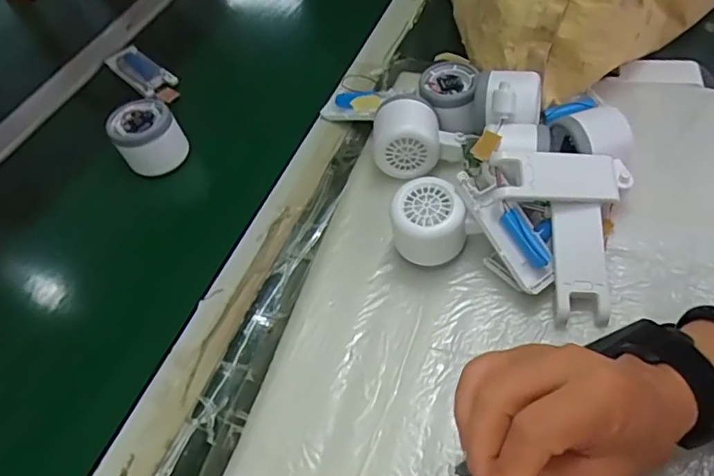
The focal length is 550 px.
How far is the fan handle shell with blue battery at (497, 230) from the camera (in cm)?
41.8
